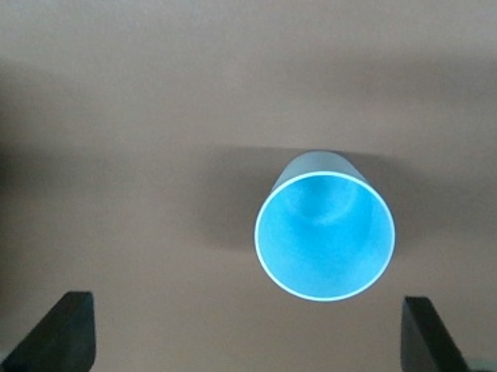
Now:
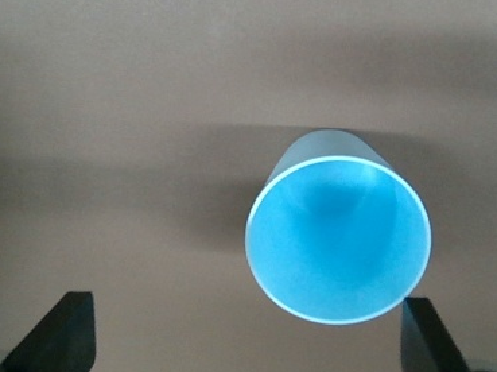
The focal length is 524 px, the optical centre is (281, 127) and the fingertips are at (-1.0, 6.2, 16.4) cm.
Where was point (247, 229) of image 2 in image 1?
[256, 229]
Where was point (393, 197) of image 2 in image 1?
[370, 206]
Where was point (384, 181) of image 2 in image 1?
[362, 193]
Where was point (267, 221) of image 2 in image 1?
[271, 224]
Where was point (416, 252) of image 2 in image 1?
[384, 248]
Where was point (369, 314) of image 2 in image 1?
[350, 293]
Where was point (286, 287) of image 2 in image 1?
[287, 274]
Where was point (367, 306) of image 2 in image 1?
[348, 287]
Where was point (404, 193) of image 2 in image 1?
[377, 203]
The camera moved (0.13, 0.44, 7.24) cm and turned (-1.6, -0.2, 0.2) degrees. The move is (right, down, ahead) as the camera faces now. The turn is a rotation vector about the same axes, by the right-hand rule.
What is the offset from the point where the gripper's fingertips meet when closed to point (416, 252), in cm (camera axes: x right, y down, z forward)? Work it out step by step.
Same point in image 1: (384, 248)
Lens distortion: small
With the camera's turn undone = (384, 248) rotated by (1.6, 0.2, -0.2) degrees = (386, 232)
Parallax in x = 386 - 416 = -30 px
Pixels from centre = 386 - 281 = 105 px
Depth = (focal length × move right - pixels from centre × move ahead) / parallax = (524 × 0.13 - 105 × 7.24) / (-30) = (68.12 - 760.2) / (-30) = -692.08 / (-30) = 23.1 cm
Right of the camera = (x - centre x) × depth / focal length = (416 - 281) × 23.1 / 524 = 6.0 cm
Down from the camera = (y - centre y) × depth / focal length = (252 - 127) × 23.1 / 524 = 5.5 cm
From the fingertips = (right, down, depth) - fingertips = (6.0, 5.5, 23.1) - (-1.0, 6.2, 16.4) = (7.0, -0.7, 6.7) cm
Is that point where the fingertips would close? no
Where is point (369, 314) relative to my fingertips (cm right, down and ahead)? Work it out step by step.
Same point in image 1: (350, 293)
Lens distortion: small
With the camera's turn undone = (350, 293) rotated by (1.6, 0.2, -0.2) degrees = (352, 277)
Parallax in y = 277 - 314 = -37 px
Pixels from centre = 277 - 127 = 150 px
Depth = (focal length × move down - pixels from centre × move ahead) / parallax = (524 × 0.44 - 150 × 7.24) / (-37) = (230.56 - 1086) / (-37) = -855.44 / (-37) = 23.1 cm
Right of the camera = (x - centre x) × depth / focal length = (369 - 281) × 23.1 / 524 = 3.9 cm
Down from the camera = (y - centre y) × depth / focal length = (314 - 127) × 23.1 / 524 = 8.2 cm
From the fingertips = (right, down, depth) - fingertips = (3.9, 8.2, 23.1) - (-1.0, 6.2, 16.4) = (4.9, 2.0, 6.7) cm
Is that point where the fingertips would close? no
